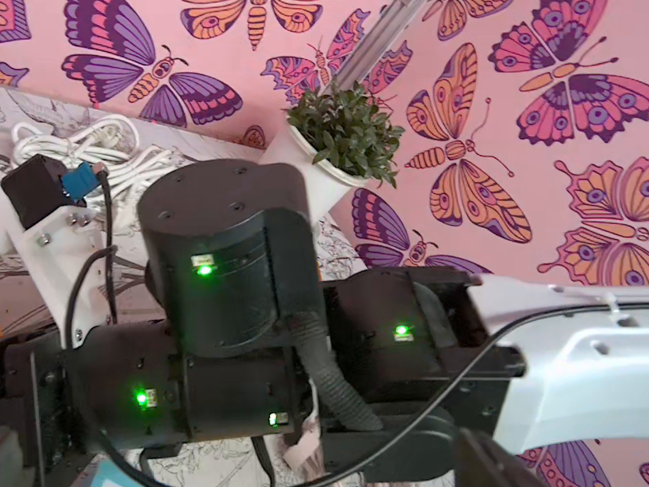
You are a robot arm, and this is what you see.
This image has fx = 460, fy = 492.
How much more distant than the spot at pixel (197, 183) is the spot at pixel (178, 39)?
around 44.4cm

Along the camera's optical axis, how much farther is the spot at pixel (509, 216) than the spot at pixel (300, 418)?
around 58.9cm

how far away is the spot at pixel (413, 256) from the camera in this shot
around 87.1cm

